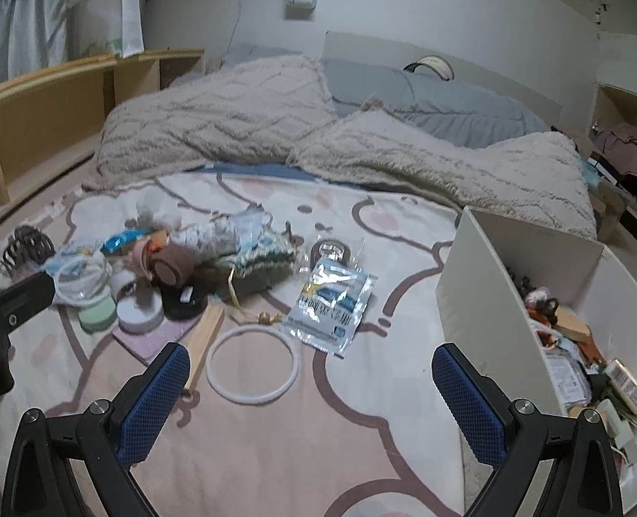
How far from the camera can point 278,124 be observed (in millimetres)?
639

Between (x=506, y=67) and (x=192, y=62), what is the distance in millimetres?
1408

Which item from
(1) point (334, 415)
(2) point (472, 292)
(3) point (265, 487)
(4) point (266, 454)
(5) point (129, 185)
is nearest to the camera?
(3) point (265, 487)

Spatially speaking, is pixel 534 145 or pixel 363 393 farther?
pixel 534 145

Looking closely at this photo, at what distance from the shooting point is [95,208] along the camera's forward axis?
1.262ft

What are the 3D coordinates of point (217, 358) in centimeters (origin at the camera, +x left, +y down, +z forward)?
(8.9, 8.8, 23.1)

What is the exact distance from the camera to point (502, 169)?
482 millimetres

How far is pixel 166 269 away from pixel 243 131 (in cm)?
46.6

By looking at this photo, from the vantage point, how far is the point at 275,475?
0.156 m

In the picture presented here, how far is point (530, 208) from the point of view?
0.394 meters

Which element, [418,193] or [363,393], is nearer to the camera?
[363,393]

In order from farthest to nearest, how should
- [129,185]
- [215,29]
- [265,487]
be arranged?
[215,29], [129,185], [265,487]

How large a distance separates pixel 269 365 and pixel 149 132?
1.777 ft

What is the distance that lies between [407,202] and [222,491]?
0.452 metres

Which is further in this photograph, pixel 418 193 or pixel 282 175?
pixel 282 175

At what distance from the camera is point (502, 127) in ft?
2.339

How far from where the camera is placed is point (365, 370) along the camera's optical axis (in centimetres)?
23.5

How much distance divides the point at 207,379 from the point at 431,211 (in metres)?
0.408

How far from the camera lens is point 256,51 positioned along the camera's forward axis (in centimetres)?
75.8

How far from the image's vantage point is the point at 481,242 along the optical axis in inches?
8.70

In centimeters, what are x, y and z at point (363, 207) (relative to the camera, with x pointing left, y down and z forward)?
(-7.4, -8.3, 45.8)

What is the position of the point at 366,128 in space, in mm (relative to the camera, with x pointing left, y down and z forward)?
(-112, -302, 615)

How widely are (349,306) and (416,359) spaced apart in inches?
3.29
